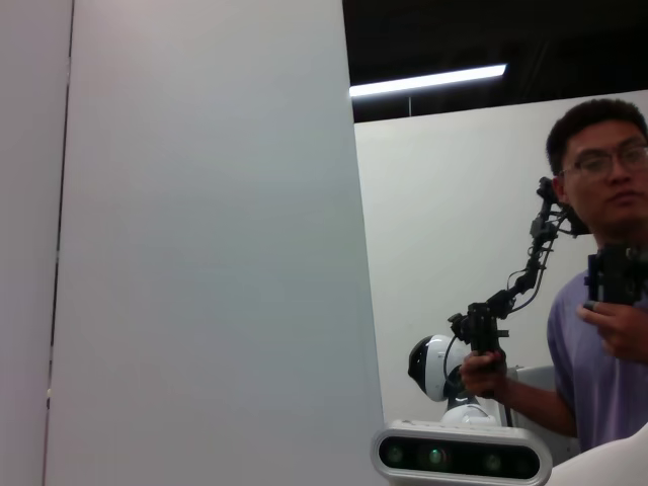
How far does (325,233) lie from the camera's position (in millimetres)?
784

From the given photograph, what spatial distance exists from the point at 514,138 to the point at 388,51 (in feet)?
3.889

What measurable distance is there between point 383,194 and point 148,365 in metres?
2.256

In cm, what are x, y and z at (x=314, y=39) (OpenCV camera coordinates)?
(-0.4, -28.8, 86.7)

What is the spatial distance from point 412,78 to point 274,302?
3431 mm

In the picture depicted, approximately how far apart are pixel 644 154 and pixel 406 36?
290.4 centimetres

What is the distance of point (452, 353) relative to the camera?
6.599 feet

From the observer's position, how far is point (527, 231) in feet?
9.282

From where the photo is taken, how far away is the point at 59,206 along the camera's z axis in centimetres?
80.4

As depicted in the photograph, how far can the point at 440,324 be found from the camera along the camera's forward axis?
2705mm

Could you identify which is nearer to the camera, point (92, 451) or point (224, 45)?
point (92, 451)

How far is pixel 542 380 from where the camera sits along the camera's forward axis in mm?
1847

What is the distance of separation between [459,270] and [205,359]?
2175 mm

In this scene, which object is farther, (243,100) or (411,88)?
(411,88)

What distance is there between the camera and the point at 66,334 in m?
0.758

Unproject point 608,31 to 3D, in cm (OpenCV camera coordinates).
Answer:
(176.6, -130.2, 377.8)

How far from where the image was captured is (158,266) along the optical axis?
77.9 cm

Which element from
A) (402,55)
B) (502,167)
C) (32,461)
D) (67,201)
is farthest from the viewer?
(402,55)

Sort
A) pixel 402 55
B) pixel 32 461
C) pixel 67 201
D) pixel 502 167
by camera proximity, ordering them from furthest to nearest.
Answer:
1. pixel 402 55
2. pixel 502 167
3. pixel 67 201
4. pixel 32 461

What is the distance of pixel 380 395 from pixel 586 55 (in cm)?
389.2

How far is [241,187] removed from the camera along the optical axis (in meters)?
0.806

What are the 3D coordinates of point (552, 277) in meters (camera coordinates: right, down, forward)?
(1.039, 0.142, 2.741)
